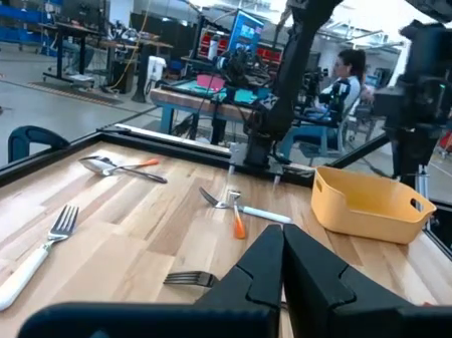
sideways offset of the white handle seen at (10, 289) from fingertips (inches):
left 9.3
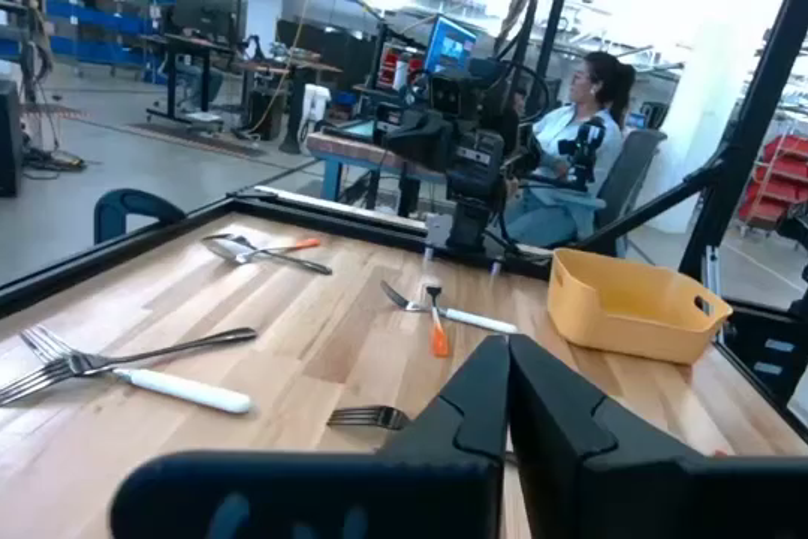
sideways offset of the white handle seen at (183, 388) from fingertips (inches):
left 8.5
